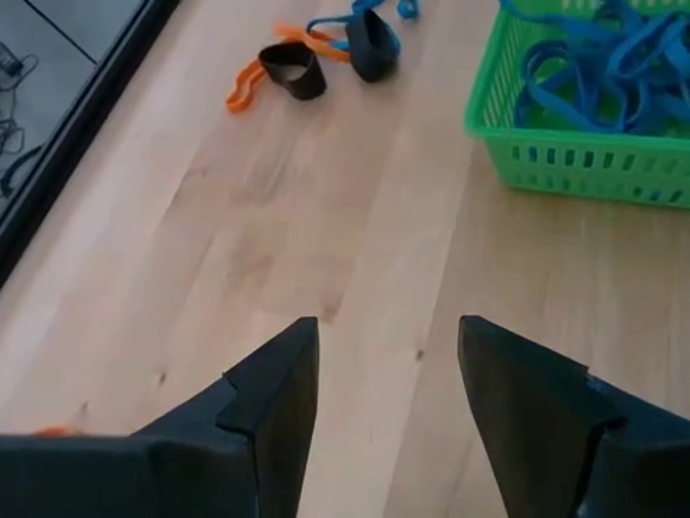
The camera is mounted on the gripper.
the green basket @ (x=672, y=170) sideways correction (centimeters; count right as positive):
+11.0
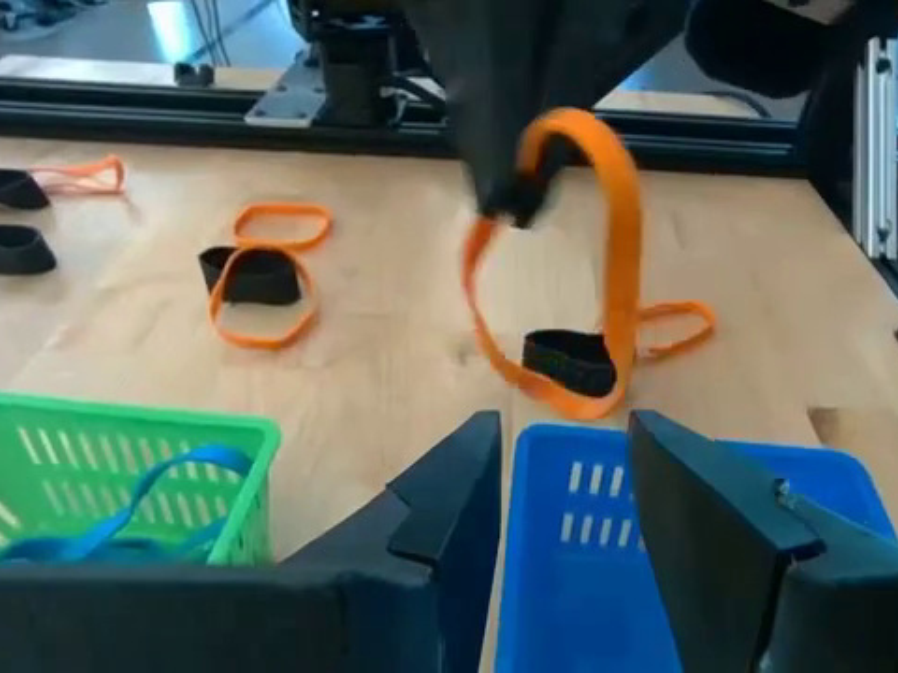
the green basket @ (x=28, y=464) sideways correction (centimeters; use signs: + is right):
-17.8
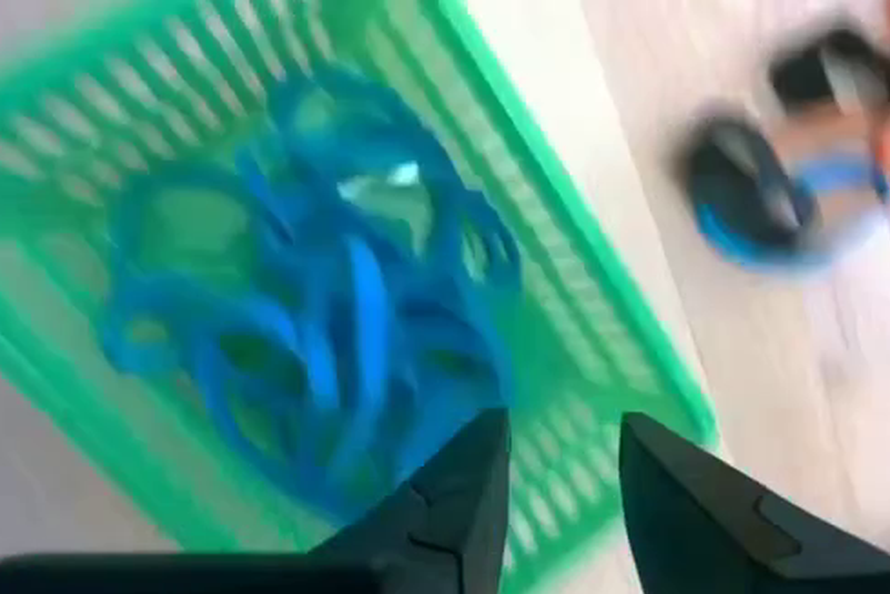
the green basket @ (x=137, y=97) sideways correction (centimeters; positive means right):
-10.7
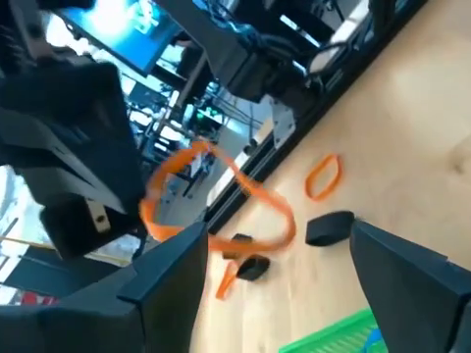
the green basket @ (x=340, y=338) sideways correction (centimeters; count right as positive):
+4.2
